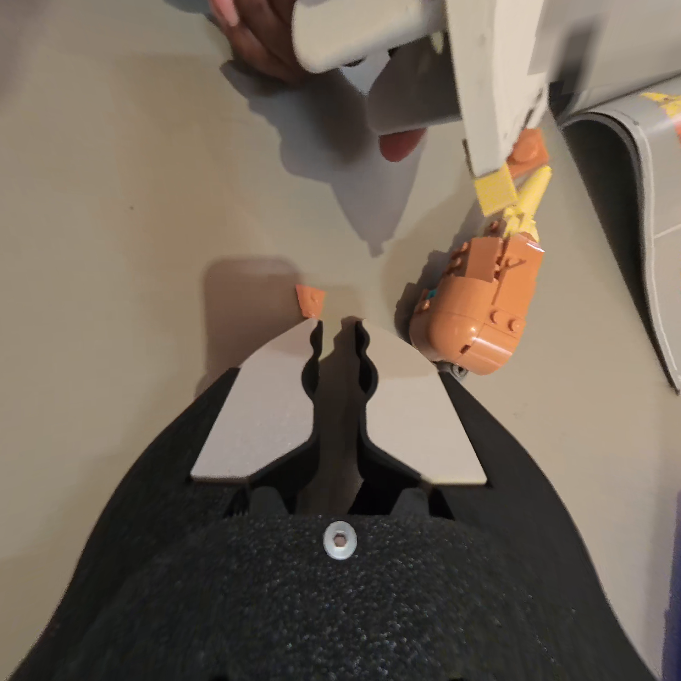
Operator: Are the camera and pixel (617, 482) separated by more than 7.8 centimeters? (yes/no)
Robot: yes
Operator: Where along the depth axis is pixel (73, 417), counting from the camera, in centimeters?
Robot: 13.0 centimeters
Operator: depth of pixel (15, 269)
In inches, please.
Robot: 5.1 inches
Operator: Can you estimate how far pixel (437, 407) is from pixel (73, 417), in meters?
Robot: 0.157 meters
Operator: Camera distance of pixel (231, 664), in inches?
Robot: 1.5 inches
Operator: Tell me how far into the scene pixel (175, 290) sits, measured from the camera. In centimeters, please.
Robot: 14.0 centimeters
